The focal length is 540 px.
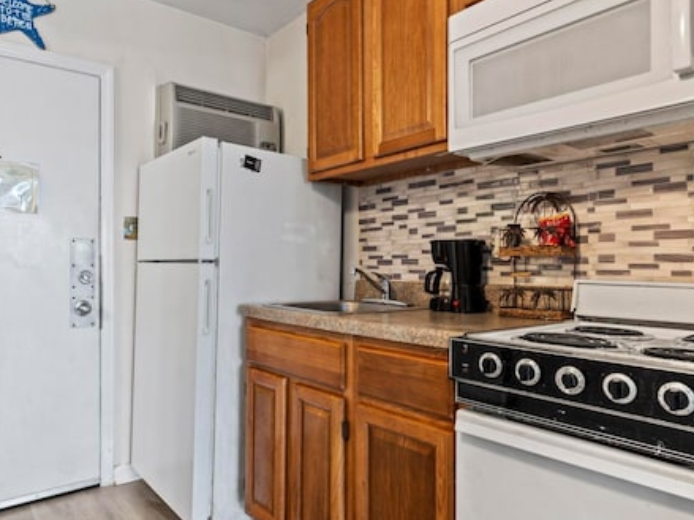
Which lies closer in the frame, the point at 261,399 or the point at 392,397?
the point at 392,397

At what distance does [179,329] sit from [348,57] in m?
1.30

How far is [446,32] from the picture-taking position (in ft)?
5.70

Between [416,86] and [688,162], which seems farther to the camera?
[416,86]

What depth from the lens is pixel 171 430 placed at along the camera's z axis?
2238 mm

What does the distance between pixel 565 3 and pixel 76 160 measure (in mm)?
2105

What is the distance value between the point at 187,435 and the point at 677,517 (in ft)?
5.58

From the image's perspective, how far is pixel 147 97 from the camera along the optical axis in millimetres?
2705

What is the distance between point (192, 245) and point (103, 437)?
1152mm

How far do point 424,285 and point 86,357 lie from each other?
162cm

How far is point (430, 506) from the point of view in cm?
139

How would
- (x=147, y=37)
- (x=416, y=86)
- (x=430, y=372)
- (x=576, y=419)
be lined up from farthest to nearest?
(x=147, y=37) → (x=416, y=86) → (x=430, y=372) → (x=576, y=419)

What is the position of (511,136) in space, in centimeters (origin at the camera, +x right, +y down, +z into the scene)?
(46, -35, 155)

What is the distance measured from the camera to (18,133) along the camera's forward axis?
229cm

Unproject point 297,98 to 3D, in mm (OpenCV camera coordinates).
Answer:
(-274, -878, 2919)

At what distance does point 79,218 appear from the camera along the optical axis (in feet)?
8.04

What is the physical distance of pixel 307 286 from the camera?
7.90 feet

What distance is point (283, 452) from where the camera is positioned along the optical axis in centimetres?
189

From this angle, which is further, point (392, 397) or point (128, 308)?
point (128, 308)

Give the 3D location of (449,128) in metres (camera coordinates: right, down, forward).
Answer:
(0.32, -0.42, 1.74)

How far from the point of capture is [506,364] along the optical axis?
3.97 feet

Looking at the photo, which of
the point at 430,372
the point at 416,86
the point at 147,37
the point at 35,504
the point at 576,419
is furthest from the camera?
the point at 147,37

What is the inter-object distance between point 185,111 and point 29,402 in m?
1.55
